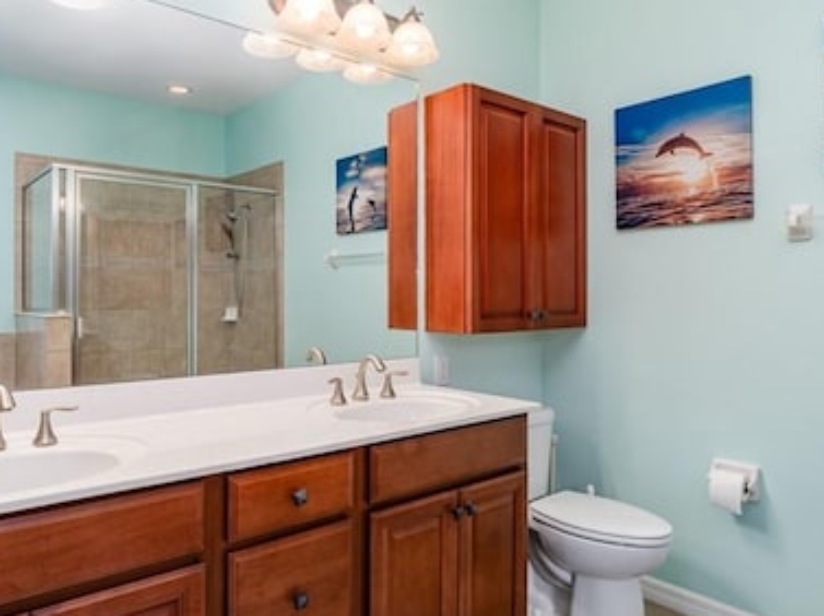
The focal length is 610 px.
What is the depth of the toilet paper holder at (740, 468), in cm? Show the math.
Opposite edges: (711, 459), (757, 497)
Actual size ≈ 20.9 cm
Apparent size = √((757 - 711)² + (497 - 459)²) = 60 px
Depth = focal length · actual size / apparent size = 610 · 20.9 / 60 = 212.5 cm
